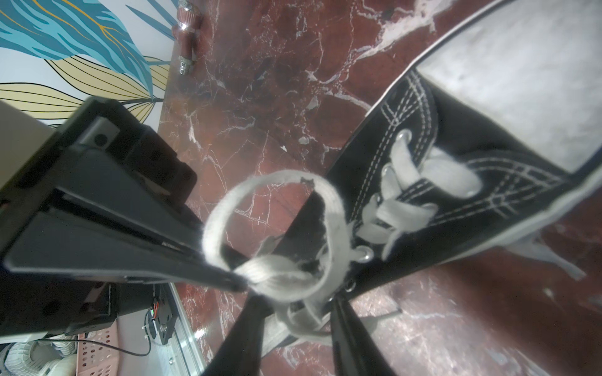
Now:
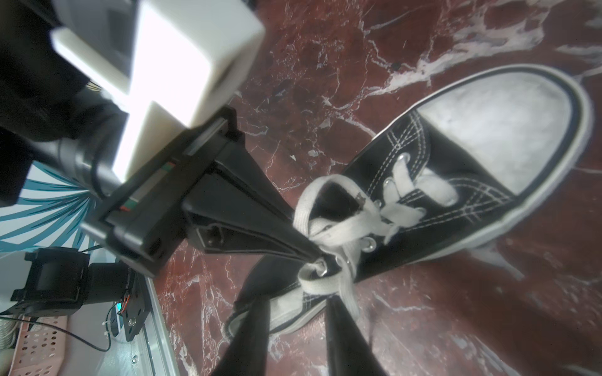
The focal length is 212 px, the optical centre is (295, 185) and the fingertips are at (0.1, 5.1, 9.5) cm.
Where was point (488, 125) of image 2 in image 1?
[521, 74]
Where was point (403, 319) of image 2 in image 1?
[425, 328]
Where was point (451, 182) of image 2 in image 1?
[471, 166]
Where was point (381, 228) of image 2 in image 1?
[378, 234]
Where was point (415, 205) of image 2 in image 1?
[422, 201]
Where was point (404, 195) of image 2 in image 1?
[407, 188]
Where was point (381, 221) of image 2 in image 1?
[378, 225]
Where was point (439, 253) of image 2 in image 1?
[461, 255]
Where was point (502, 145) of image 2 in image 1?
[546, 101]
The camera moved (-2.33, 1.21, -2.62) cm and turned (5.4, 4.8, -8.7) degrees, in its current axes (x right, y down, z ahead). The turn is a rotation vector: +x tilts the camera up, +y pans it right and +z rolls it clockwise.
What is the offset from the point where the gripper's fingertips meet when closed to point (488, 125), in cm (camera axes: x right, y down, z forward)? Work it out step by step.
In image 1: (521, 74)
Lens distortion: small, but non-square pixels can throw off triangulation
Depth ≈ 10.9 cm
Right of the camera ≈ 10.0 cm
Down from the camera ≈ -2.9 cm
From the fingertips = (right, down, depth) - fingertips = (10.0, -2.9, 10.9) - (0.1, 5.1, 9.5) = (9.9, -8.0, 1.4) cm
Is that point where the fingertips would close? no
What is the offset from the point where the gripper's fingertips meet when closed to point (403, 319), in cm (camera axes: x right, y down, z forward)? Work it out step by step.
In image 1: (425, 328)
Lens distortion: small
Corrected for the turn = (425, 328) rotated by (-5.4, -4.8, 8.7) degrees = (385, 370)
Disparity in y = 370 - 319 = 51 px
Pixels from centre = 370 - 185 = 185 px
Depth = (focal length × move down - pixels from centre × move ahead) / disparity = (212 × 1.21 - 185 × (-2.62)) / 51 = (256.52 - (-484.7)) / 51 = 741.22 / 51 = 14.5 cm
Right of the camera ≈ 7.4 cm
Down from the camera ≈ 8.6 cm
From the fingertips = (right, down, depth) - fingertips = (7.4, 8.6, 14.5) - (0.1, 5.1, 9.5) = (7.3, 3.5, 5.0) cm
Is that point where the fingertips would close? no
